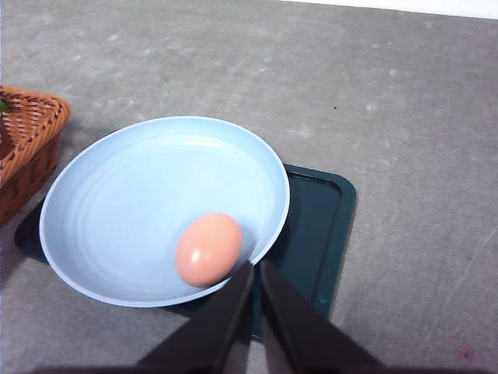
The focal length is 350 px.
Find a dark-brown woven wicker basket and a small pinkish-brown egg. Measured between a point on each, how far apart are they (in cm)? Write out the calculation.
Dark-brown woven wicker basket: at (35, 144), depth ≈ 29.3 cm
Small pinkish-brown egg: at (208, 249), depth ≈ 24.0 cm
Difference across the image ≈ 16.9 cm
Depth difference = 29.3 - 24.0 = 5.3 cm
Straight-line distance = √(difference across the image² + depth difference²) = √(16.9² + 5.3²) = 17.7 cm
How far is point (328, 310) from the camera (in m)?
0.243
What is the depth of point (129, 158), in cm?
34.1
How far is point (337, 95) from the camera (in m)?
0.424
